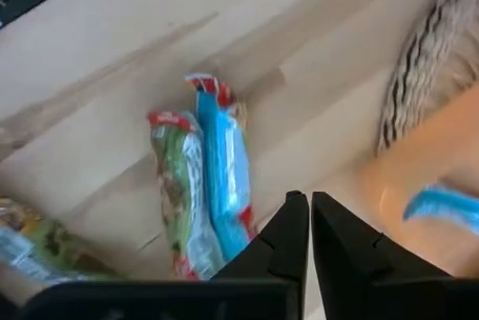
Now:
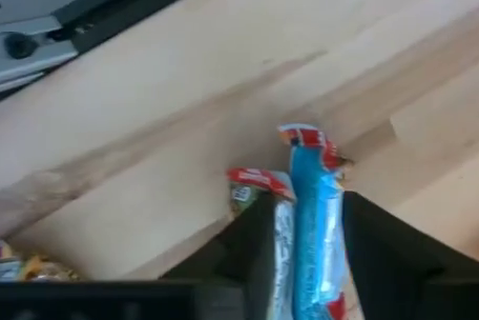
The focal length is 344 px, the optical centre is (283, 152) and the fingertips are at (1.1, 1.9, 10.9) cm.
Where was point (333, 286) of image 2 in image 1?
[238, 197]
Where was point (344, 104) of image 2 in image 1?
[239, 57]
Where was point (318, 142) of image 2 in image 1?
[214, 87]
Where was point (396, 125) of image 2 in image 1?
[285, 72]
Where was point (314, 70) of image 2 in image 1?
[210, 29]
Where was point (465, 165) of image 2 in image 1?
[342, 102]
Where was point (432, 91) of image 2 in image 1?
[311, 43]
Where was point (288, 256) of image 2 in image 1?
[199, 176]
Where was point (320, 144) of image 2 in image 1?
[216, 89]
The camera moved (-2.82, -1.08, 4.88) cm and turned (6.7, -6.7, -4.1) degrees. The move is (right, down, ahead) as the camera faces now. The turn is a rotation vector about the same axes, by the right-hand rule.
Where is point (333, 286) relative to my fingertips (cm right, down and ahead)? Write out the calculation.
In image 1: (238, 197)
Lens distortion: small
With the camera's turn undone = (238, 197) rotated by (-6.7, 6.7, 4.1) degrees = (273, 236)
Shift in x = 273 − 333 = -60 px
Pixels from centre = 273 − 283 = -10 px
Depth = (focal length × move right − pixels from centre × move ahead) / shift = (344 × (-2.82) − (-10) × 4.88) / (-60) = (-970.08 − (-48.8)) / (-60) = -921.28 / (-60) = 15.4 cm
Right of the camera = (x − centre x) × depth / focal length = (333 − 283) × 15.4 / 344 = 2.2 cm
Down from the camera = (y − centre y) × depth / focal length = (286 − 152) × 15.4 / 344 = 6.0 cm
Offset = (right, down, depth) − fingertips = (2.2, 6.0, 15.4) − (1.1, 1.9, 10.9) = (1.1, 4.1, 4.5) cm
Is that point where the fingertips would close? no
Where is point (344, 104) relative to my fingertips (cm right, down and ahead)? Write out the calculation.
In image 1: (239, 57)
Lens distortion: small
With the camera's turn undone = (239, 57) rotated by (-6.7, 6.7, 4.1) degrees = (285, 98)
Shift in x = 285 − 344 = -59 px
Pixels from centre = 285 − 283 = 2 px
Depth = (focal length × move right − pixels from centre × move ahead) / shift = (344 × (-2.82) − 2 × 4.88) / (-59) = (-970.08 − 9.76) / (-59) = -979.84 / (-59) = 16.6 cm
Right of the camera = (x − centre x) × depth / focal length = (344 − 283) × 16.6 / 344 = 2.9 cm
Down from the camera = (y − centre y) × depth / focal length = (104 − 152) × 16.6 / 344 = -2.3 cm
Offset = (right, down, depth) − fingertips = (2.9, -2.3, 16.6) − (1.1, 1.9, 10.9) = (1.8, -4.2, 5.7) cm
Is that point where the fingertips would close? no
